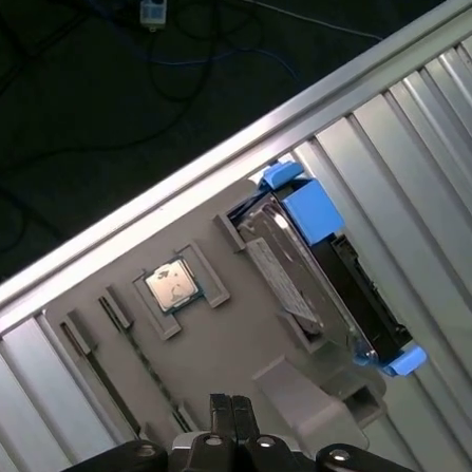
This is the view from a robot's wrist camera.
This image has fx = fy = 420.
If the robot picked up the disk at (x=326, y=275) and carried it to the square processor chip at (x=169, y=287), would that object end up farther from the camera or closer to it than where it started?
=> farther
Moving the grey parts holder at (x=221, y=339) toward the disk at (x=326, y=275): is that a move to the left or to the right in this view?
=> right
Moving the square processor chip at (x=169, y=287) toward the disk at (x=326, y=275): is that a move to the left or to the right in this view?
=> right
